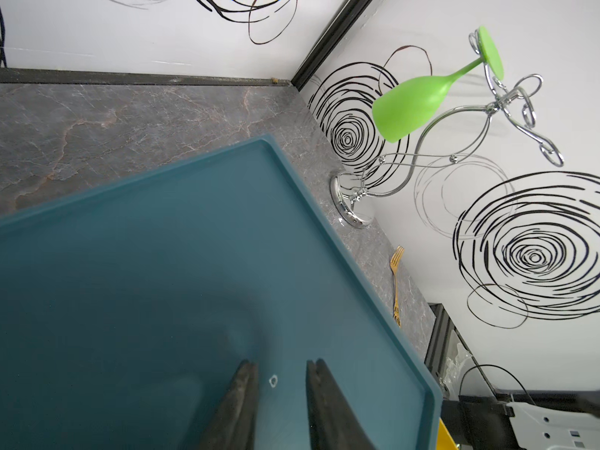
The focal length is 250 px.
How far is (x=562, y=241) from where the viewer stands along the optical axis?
1.885 ft

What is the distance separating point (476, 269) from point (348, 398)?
0.698 m

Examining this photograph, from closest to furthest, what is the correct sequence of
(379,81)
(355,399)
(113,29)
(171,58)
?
(355,399), (113,29), (171,58), (379,81)

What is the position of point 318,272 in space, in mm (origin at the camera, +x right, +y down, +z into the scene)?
(10, 25, 142)

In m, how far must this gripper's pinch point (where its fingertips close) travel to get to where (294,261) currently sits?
0.052

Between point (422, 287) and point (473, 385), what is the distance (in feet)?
0.834

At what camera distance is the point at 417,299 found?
0.678 m

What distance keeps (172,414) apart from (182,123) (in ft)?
1.366

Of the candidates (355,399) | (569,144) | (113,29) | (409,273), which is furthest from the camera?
(409,273)

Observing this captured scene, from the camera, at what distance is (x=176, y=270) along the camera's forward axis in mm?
93

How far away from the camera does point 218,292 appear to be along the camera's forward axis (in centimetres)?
10.0

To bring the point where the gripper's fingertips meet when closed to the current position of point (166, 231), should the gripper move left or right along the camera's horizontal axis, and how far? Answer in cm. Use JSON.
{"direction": "left", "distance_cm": 4.6}

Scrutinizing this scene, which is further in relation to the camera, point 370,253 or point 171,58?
point 370,253

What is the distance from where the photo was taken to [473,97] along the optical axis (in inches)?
22.20

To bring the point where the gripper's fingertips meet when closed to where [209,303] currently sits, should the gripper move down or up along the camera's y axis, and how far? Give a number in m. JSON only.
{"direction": "up", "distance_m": 0.023}

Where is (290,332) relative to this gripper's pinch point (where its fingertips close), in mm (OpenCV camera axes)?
(2, -5, 21)

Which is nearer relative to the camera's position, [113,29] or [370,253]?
[113,29]

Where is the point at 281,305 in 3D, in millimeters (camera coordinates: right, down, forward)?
(-9, 35, 117)

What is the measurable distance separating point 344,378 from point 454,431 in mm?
490

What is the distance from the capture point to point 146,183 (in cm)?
9.9

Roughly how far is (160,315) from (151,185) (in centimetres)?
5.0

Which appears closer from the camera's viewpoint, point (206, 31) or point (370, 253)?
point (206, 31)

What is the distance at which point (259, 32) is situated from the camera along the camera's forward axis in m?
0.515

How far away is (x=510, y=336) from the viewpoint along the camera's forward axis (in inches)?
27.15

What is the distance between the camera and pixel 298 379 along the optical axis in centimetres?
10.8

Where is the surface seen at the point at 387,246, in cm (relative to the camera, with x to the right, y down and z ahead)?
(22.9, 5.4, 69.0)

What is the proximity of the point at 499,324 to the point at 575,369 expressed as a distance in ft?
0.519
